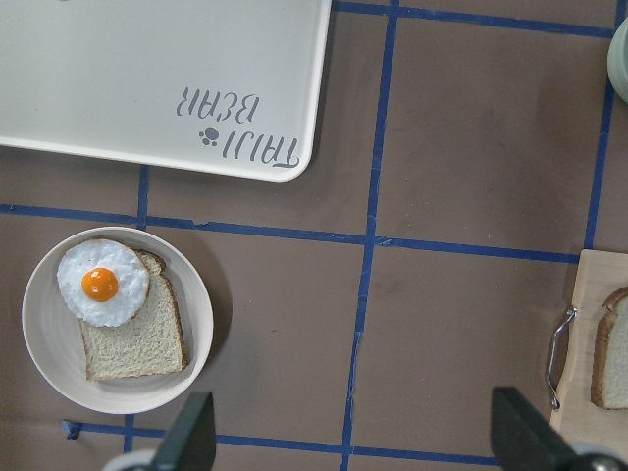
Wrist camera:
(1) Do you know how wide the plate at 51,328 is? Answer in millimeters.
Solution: 196
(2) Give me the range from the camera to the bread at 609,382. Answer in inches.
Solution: 18.9
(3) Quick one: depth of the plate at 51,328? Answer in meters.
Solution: 0.483
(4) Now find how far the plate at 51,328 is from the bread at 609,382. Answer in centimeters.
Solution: 59.5
